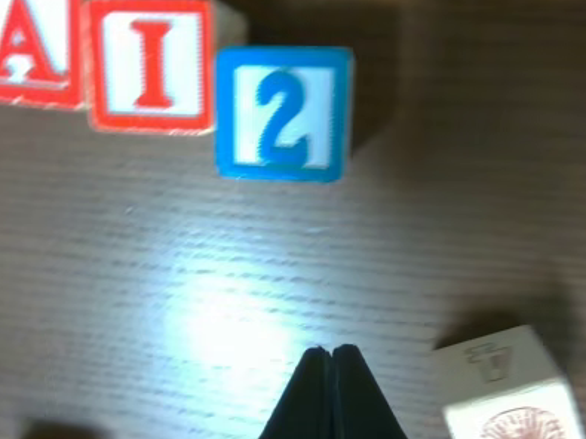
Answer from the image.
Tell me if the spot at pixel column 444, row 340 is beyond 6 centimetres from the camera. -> yes
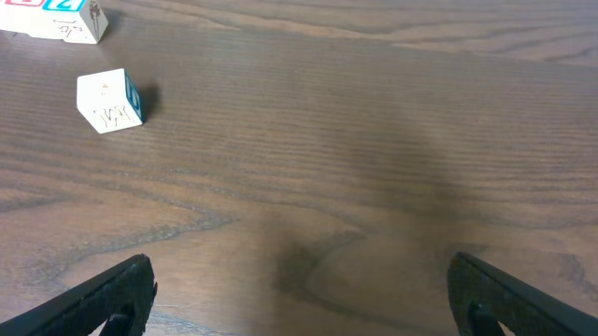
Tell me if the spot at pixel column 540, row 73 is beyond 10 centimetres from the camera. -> yes
